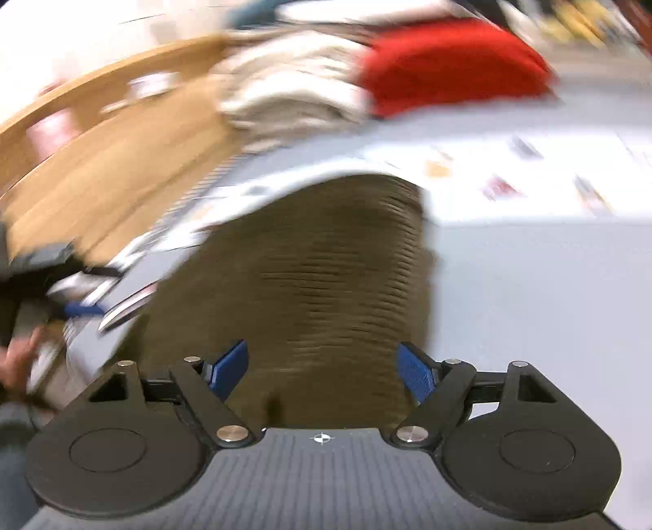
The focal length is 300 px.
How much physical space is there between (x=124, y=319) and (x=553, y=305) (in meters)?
0.65

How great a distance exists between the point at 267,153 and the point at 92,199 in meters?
0.66

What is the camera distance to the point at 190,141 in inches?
39.59

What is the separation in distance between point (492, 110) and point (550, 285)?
692 mm

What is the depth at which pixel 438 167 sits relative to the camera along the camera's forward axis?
19.42 inches

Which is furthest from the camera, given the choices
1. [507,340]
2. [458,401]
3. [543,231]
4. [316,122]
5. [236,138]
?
[236,138]

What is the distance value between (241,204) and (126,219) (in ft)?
1.44

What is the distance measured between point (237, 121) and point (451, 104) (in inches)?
30.88

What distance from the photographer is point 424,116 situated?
0.79m

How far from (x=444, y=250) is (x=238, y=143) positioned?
115.6 cm

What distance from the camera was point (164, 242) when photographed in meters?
0.73

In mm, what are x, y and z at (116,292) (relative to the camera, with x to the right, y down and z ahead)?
(-497, 44, 612)

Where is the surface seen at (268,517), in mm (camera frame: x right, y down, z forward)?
(-9, 38, 36)

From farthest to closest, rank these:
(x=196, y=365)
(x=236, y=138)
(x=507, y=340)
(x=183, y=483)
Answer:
(x=236, y=138), (x=507, y=340), (x=196, y=365), (x=183, y=483)

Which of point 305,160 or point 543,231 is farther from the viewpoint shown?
point 305,160

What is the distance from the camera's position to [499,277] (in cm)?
26.1

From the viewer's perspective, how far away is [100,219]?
0.73 meters

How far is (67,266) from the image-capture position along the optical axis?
20.6 cm

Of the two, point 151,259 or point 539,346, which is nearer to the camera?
point 539,346

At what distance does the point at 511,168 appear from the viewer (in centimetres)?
40.9

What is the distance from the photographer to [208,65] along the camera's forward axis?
1.05 metres

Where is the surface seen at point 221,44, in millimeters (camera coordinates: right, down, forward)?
(-484, -1091, 1095)

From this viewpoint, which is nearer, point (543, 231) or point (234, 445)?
point (234, 445)
